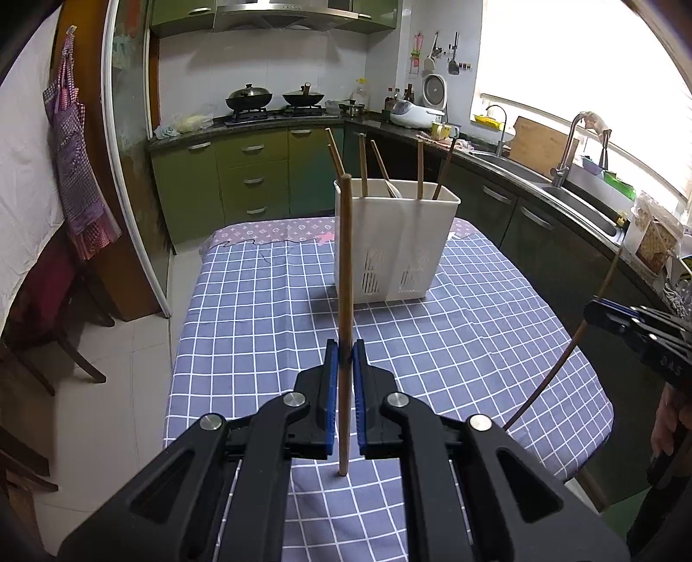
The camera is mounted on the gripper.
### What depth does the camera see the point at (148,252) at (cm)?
109.3 cm

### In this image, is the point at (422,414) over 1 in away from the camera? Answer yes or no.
yes

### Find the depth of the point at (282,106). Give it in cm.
176.1 cm

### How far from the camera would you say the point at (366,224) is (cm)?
28.4 cm

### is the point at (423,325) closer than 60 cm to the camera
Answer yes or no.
yes

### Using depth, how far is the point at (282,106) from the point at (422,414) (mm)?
2293 mm

